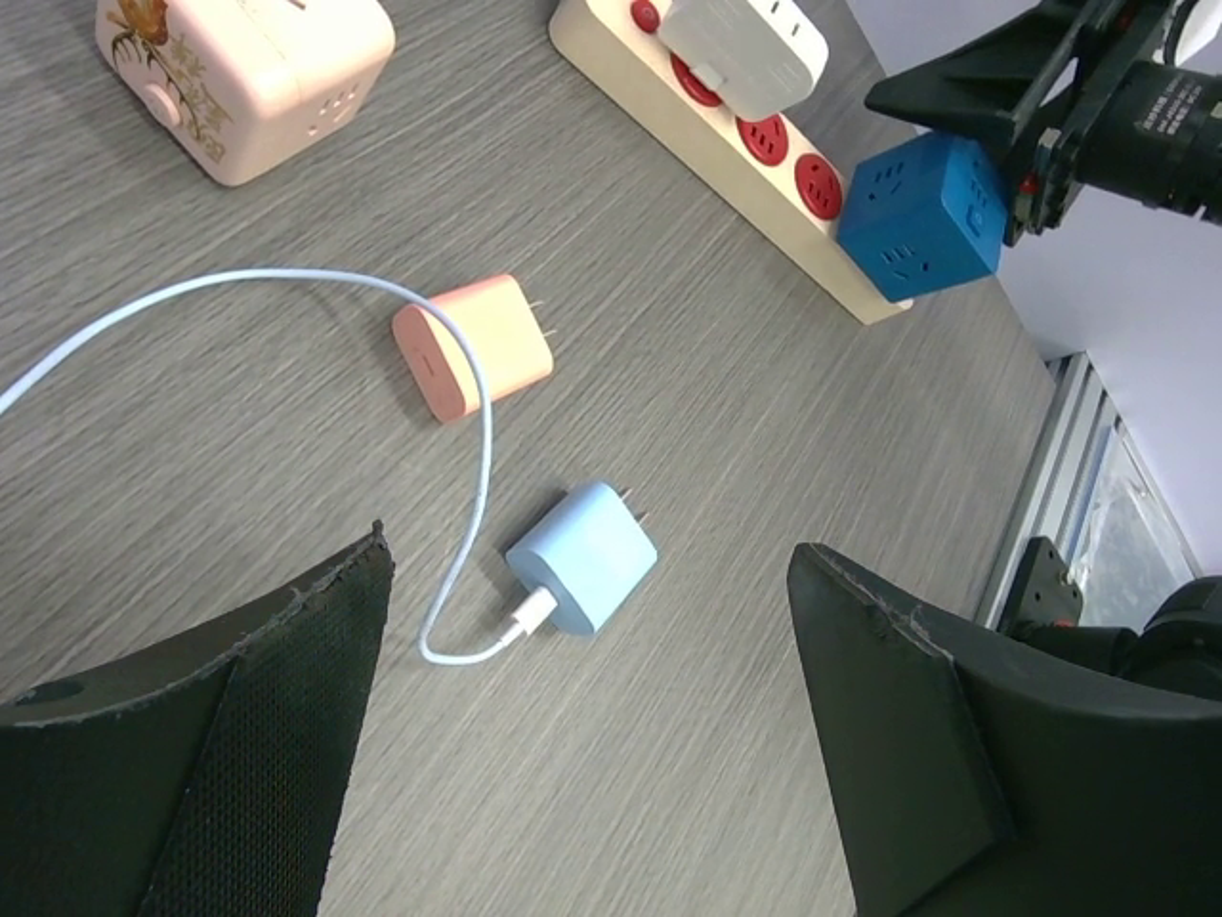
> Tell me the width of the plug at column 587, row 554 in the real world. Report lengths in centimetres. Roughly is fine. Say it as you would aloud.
six centimetres
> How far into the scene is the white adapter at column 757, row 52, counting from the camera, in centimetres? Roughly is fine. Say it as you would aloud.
thirty-two centimetres
